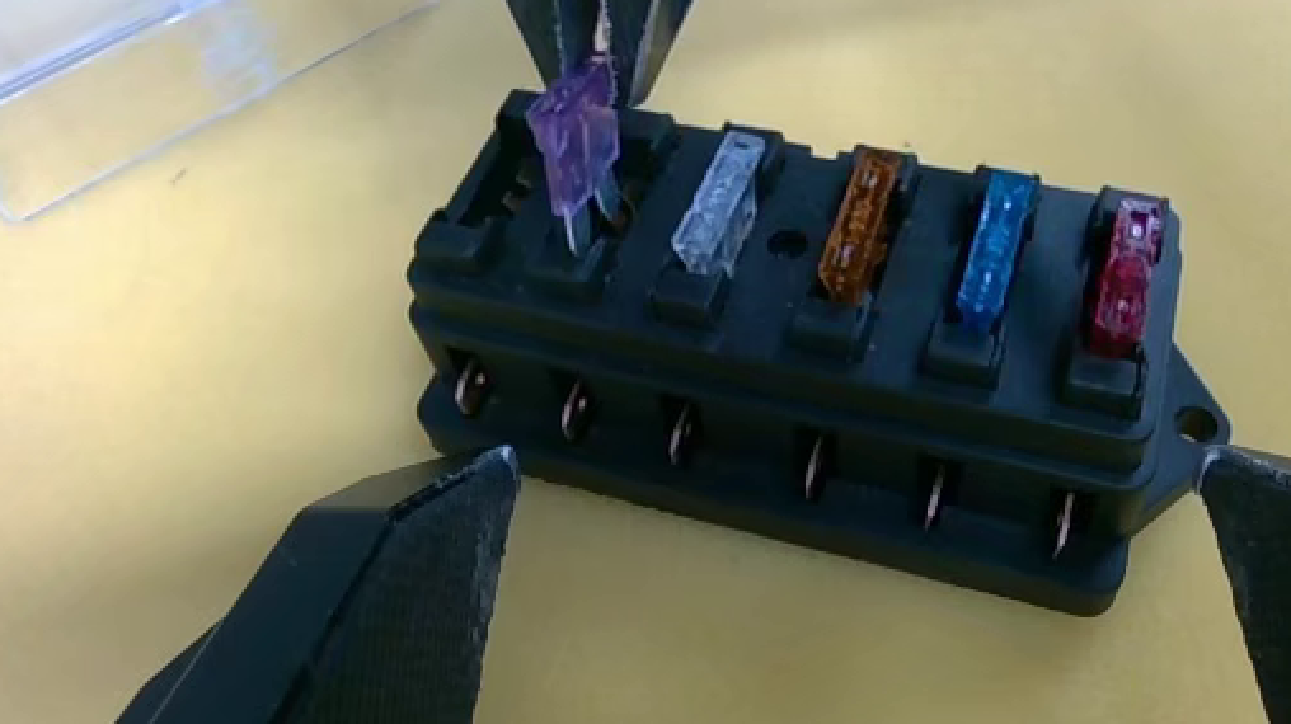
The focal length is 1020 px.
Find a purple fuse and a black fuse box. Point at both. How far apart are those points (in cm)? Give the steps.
Purple fuse: pixel (570, 118), depth ~ 11.2 cm
Black fuse box: pixel (885, 435), depth ~ 11.8 cm
Difference across the image ~ 5.0 cm
Depth difference = 11.8 - 11.2 = 0.6 cm
Distance = sqrt(difference across the image**2 + depth difference**2) = sqrt(5.0**2 + 0.6**2) = 5.0 cm
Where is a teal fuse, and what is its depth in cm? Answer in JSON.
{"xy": [1010, 194], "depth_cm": 12.6}
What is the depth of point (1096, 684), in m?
0.12
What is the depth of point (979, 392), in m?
0.11
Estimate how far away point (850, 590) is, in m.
0.13
